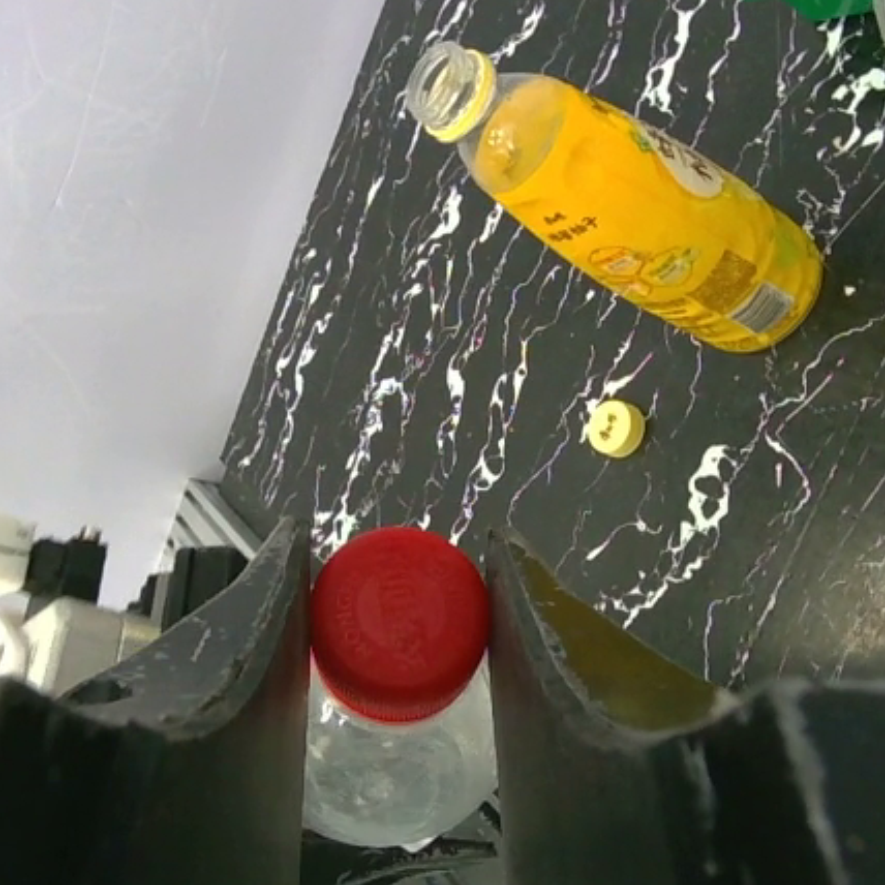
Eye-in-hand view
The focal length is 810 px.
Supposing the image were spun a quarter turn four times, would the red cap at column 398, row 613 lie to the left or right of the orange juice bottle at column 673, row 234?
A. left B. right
A
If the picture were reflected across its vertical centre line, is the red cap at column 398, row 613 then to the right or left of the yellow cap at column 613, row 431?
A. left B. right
B
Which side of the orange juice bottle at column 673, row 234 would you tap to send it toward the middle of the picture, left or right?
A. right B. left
A
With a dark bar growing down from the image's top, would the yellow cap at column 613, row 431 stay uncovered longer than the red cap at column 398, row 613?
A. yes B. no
B
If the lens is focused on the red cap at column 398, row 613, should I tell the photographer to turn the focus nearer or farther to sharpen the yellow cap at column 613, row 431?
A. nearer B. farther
B
